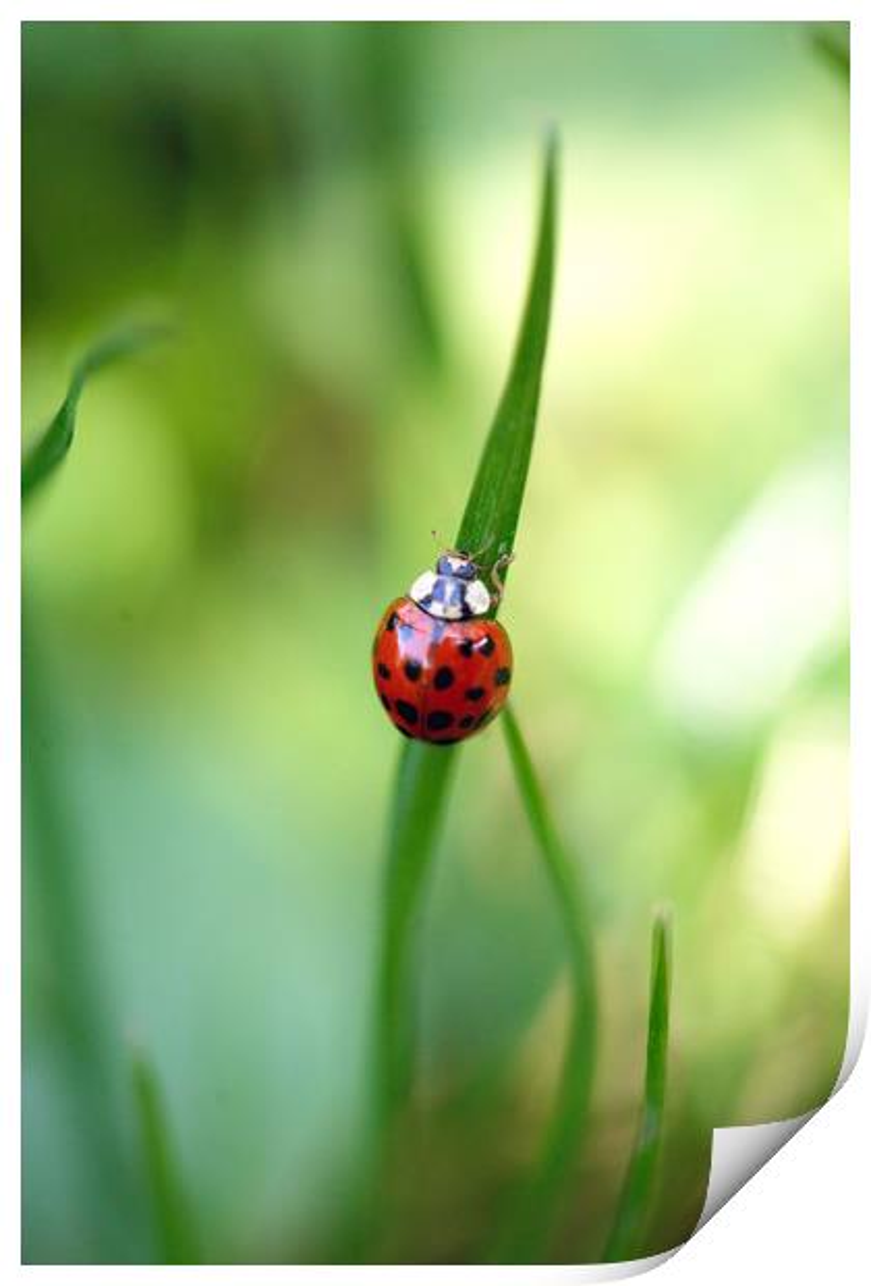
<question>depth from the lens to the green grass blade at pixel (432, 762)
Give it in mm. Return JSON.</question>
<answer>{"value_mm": 92}</answer>
